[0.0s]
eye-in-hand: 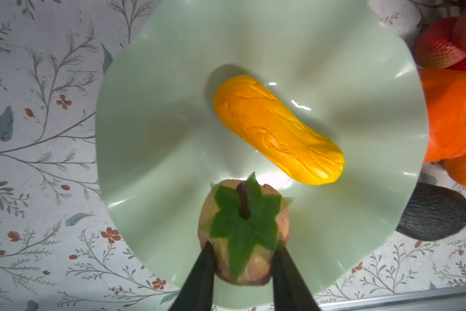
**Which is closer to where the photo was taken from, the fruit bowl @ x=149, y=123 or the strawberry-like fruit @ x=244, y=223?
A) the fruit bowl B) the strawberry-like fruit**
B) the strawberry-like fruit

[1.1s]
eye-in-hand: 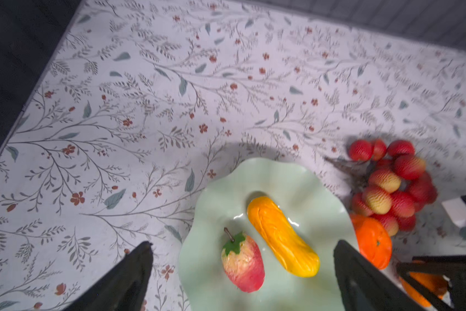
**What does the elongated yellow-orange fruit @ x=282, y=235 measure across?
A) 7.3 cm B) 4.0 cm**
B) 4.0 cm

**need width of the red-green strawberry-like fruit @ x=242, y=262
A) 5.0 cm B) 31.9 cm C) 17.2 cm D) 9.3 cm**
A) 5.0 cm

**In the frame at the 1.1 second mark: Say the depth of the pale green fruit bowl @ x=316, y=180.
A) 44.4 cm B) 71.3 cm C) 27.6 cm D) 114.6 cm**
C) 27.6 cm

